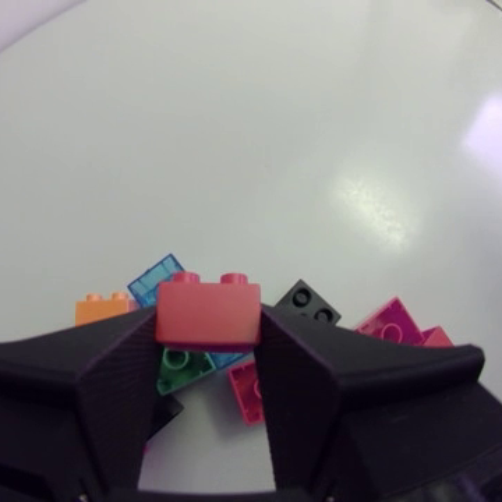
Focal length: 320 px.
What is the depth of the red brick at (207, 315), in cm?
9.9
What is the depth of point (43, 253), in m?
0.212
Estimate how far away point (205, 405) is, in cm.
15.7
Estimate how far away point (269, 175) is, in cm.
21.8
